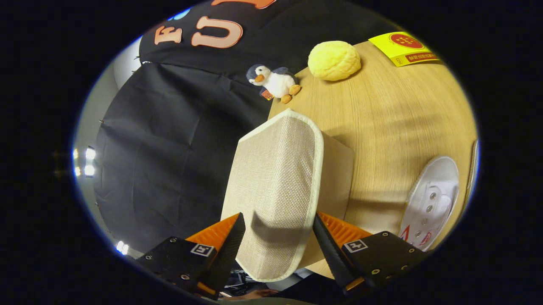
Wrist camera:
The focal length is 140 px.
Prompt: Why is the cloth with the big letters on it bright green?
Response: The cloth isn't bright green; it is black.

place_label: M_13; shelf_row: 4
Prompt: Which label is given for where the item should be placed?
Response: M_13

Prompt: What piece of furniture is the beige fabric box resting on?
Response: The beige fabric box is resting on a light wooden table.

Prompt: Find the distance between the yellow bun-shaped toy located at 334,59 and the camera. I need it in cm.
Response: Somewhere near 23.1 cm.

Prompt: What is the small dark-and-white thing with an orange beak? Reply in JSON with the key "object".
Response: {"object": "penguin plush"}

